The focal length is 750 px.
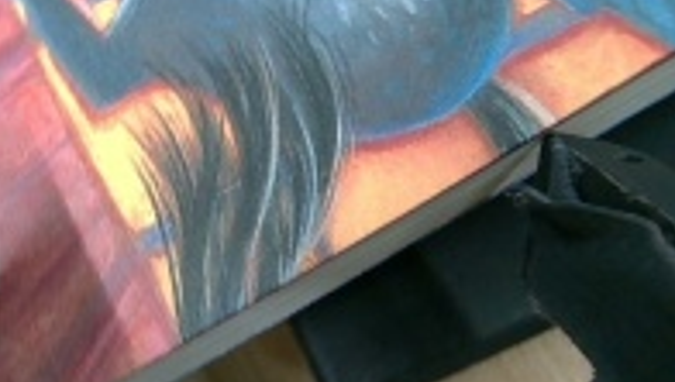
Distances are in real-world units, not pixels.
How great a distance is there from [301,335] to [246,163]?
6.0cm

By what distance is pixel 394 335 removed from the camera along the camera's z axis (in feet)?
0.52

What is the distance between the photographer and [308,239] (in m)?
0.10

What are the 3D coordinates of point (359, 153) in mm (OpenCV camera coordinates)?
(3, -6, 110)

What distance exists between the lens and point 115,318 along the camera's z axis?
0.340 feet

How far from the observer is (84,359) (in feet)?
0.33

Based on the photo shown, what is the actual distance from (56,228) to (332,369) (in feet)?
0.22

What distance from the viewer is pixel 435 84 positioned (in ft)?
0.37

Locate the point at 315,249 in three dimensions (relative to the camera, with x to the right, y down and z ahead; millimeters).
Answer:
(-3, 8, 104)

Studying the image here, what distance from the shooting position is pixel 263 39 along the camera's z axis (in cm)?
12.2

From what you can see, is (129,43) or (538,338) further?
(538,338)

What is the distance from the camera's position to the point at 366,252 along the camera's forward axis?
111mm

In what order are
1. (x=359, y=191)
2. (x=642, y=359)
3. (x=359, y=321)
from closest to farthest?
(x=642, y=359)
(x=359, y=191)
(x=359, y=321)

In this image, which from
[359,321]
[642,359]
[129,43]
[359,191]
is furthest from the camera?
[359,321]

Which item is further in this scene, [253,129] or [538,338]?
[538,338]

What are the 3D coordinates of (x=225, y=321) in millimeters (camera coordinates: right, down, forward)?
(-15, 18, 103)

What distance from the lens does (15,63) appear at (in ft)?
0.42

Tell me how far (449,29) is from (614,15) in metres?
0.02

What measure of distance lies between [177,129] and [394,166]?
3.5 cm

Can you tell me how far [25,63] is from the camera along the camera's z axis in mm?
129

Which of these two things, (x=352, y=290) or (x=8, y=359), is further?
(x=352, y=290)

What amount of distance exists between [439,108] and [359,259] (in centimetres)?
2.5
